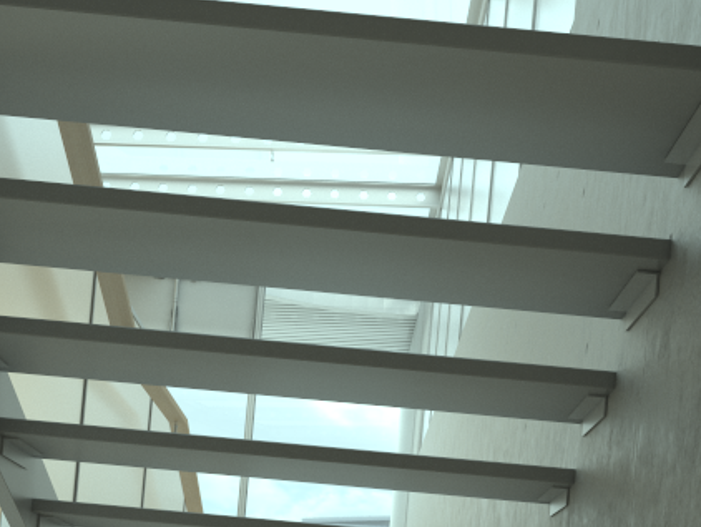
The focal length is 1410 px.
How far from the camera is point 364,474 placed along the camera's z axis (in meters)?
3.85

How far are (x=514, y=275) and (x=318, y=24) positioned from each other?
2.68ft

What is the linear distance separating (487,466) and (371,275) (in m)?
0.80

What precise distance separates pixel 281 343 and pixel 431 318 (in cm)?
1198

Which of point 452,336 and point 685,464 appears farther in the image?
point 452,336

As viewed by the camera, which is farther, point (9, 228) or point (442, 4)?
point (442, 4)

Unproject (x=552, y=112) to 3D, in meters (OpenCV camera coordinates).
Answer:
(0.35, -0.25, 2.60)

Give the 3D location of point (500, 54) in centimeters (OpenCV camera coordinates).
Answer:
(24, -32, 240)

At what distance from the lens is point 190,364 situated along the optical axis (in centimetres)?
342

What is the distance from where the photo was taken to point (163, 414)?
20.7ft

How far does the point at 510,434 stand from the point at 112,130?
9.12 meters

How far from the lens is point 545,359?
4.60 metres

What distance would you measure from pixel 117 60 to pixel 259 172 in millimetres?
12731

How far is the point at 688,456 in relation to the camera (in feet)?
7.90

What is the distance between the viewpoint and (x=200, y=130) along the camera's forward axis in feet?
9.35

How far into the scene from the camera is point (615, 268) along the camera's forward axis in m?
2.90

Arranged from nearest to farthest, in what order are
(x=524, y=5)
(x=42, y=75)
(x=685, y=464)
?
1. (x=685, y=464)
2. (x=42, y=75)
3. (x=524, y=5)

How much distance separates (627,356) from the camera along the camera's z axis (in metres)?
3.13

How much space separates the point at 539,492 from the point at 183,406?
13.1m

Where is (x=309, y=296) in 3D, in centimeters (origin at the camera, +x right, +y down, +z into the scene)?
(-48, 41, 1702)

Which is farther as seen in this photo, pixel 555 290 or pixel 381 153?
pixel 381 153

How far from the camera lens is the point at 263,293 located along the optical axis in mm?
16996

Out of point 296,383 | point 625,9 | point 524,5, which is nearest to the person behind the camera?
point 296,383
